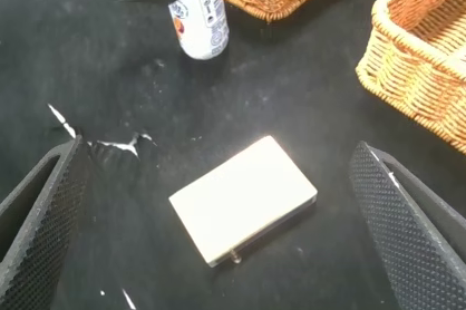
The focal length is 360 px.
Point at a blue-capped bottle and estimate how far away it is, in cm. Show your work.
Location: (197, 10)
Opposite edges: (171, 14), (223, 4)
Size in the image = sqrt((223 - 171)**2 + (14 - 4)**2) = 53 px
Actual size ~ 4.8 cm
Depth = focal length * actual size / size in the image = 360 * 4.8 / 53 = 32.6 cm
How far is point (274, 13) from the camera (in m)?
0.36
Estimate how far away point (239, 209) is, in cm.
27.4
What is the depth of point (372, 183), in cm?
11.3
